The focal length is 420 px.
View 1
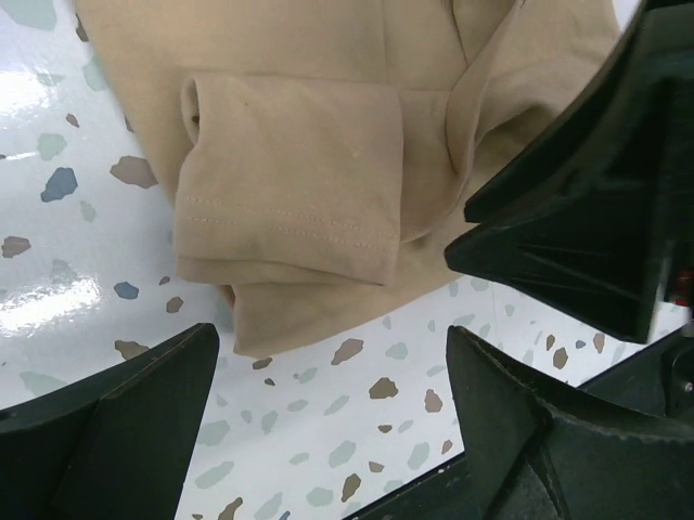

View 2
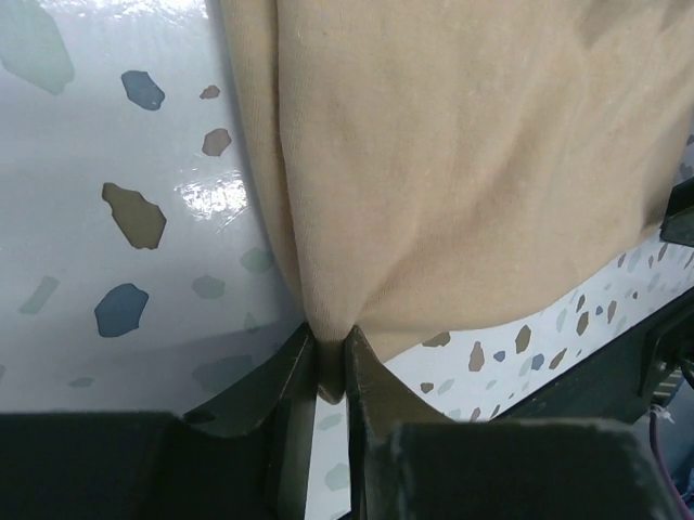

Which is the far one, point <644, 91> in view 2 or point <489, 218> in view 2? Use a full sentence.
Between point <489, 218> in view 2 and point <644, 91> in view 2, the one that lies farther from the camera is point <644, 91> in view 2.
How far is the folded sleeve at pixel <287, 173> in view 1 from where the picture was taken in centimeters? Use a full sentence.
The folded sleeve at pixel <287, 173> in view 1 is at a depth of 16.8 cm.
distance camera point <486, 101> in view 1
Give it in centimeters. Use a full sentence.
In camera coordinates, point <486, 101> in view 1 has a depth of 19.3 cm.
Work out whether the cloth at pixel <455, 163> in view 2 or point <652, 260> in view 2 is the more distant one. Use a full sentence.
Ranking the cloth at pixel <455, 163> in view 2 and point <652, 260> in view 2 by depth, the farther comes out as point <652, 260> in view 2.
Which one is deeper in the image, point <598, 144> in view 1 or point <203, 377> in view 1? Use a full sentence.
Between point <203, 377> in view 1 and point <598, 144> in view 1, the one lying at greater depth is point <203, 377> in view 1.
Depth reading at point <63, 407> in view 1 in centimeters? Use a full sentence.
From the look of it, point <63, 407> in view 1 is 7.5 cm from the camera.
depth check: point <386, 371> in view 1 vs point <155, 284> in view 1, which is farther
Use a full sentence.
Of point <386, 371> in view 1 and point <155, 284> in view 1, the one sitting further away is point <386, 371> in view 1.
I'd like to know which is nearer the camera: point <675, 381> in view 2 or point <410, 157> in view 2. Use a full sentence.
In the depth comparison of point <675, 381> in view 2 and point <410, 157> in view 2, the closer one is point <410, 157> in view 2.
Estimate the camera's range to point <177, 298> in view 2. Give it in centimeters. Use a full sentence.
In camera coordinates, point <177, 298> in view 2 has a depth of 12.0 cm.
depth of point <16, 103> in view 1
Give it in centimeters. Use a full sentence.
The camera is separated from point <16, 103> in view 1 by 15.1 cm.
